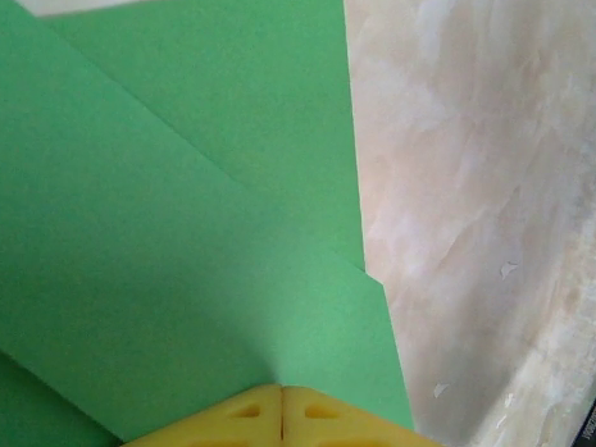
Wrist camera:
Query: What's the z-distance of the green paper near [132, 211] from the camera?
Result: 6.2 cm
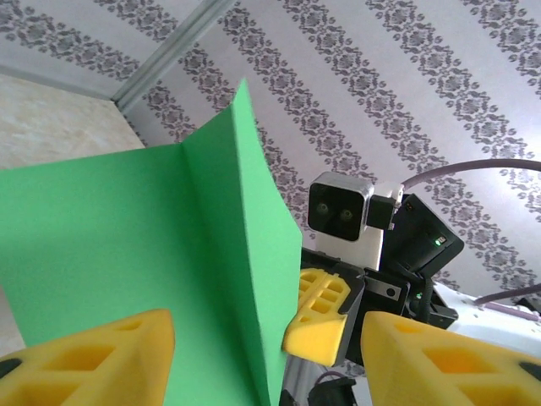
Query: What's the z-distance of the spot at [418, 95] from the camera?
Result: 69.8 cm
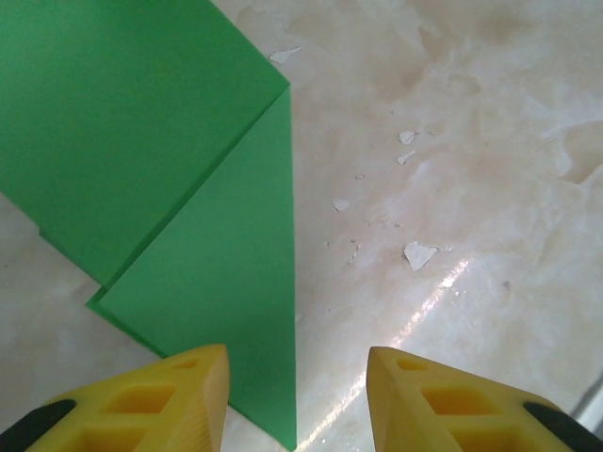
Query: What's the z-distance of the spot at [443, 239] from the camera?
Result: 17.4 cm
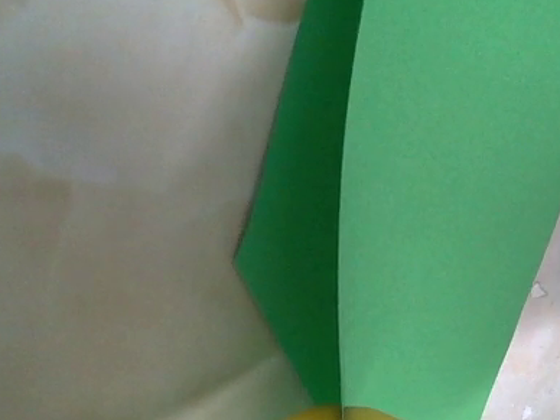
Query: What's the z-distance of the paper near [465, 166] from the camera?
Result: 11.3 cm
